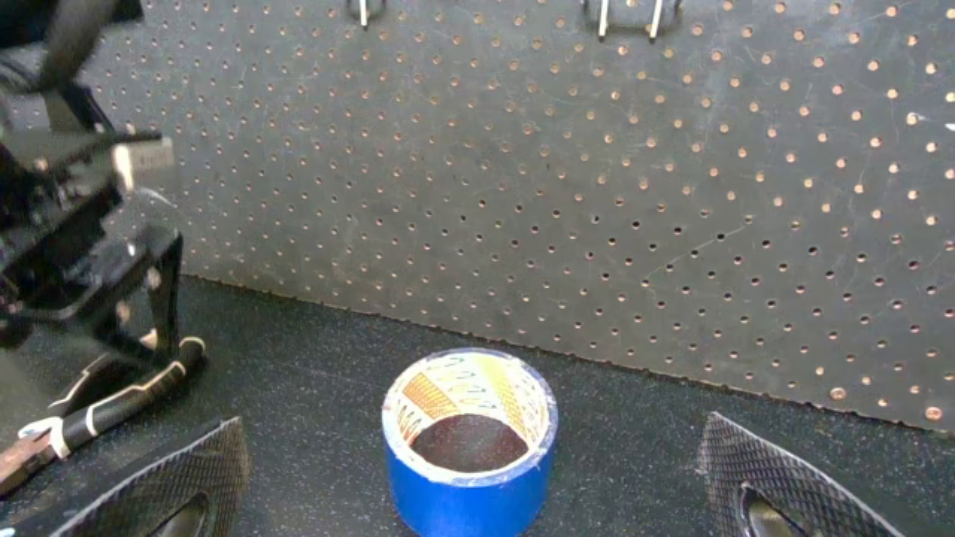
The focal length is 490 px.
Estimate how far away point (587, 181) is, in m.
0.319
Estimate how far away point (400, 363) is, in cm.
35.0
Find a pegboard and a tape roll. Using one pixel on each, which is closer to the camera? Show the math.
Pegboard: pixel (658, 206), depth ~ 31.2 cm
Tape roll: pixel (466, 381), depth ~ 27.1 cm
Comparison: 27.1 < 31.2
Closer: tape roll
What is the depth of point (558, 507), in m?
0.255
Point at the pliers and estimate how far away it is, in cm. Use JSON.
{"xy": [84, 415], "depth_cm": 27.8}
